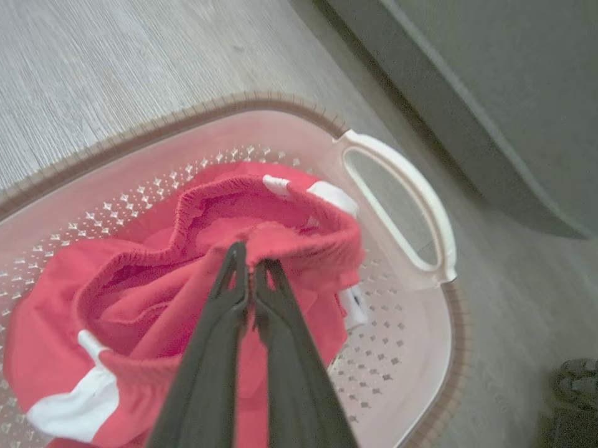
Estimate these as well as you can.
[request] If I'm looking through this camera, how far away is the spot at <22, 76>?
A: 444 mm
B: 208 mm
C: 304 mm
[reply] C
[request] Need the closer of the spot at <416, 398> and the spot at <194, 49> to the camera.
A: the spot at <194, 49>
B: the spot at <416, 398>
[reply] B
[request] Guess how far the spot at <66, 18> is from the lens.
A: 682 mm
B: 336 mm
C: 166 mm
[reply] B
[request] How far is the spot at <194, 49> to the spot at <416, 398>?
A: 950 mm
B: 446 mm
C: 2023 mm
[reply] B
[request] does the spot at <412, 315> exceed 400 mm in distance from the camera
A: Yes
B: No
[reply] B
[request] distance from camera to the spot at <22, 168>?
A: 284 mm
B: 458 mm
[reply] A
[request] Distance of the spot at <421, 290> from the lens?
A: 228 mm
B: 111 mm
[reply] A
